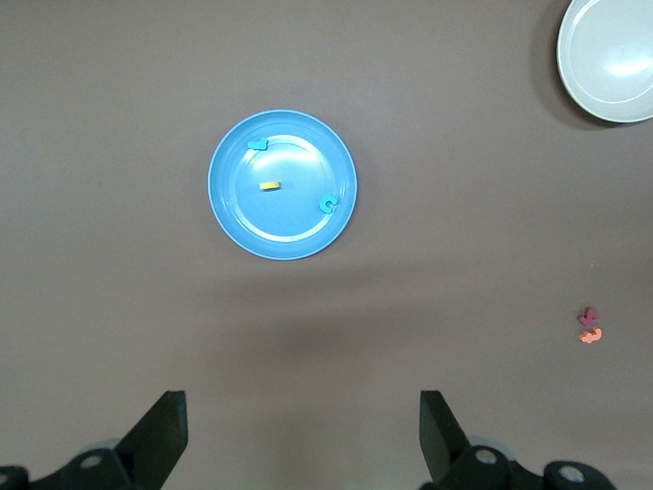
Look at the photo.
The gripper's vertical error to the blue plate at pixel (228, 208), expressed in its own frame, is 0.08 meters up.
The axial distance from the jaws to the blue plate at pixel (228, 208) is 0.38 meters.
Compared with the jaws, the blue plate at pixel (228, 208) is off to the left.
